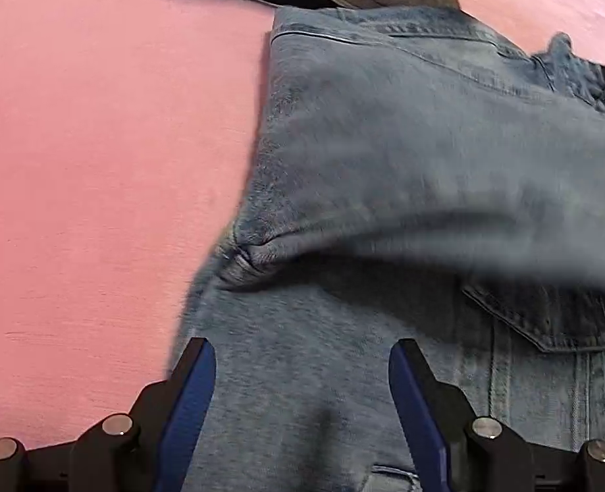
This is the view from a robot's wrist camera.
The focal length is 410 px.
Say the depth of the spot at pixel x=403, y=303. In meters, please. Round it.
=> ~0.18 meters.
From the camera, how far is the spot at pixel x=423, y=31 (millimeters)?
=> ~271 millimeters.
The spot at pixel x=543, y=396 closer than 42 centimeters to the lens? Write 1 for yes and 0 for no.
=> 1
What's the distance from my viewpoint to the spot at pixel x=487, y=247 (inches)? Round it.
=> ~7 inches.
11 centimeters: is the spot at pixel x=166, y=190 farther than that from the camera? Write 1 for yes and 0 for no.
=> 1
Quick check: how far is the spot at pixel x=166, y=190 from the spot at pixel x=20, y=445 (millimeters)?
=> ~143 millimeters.
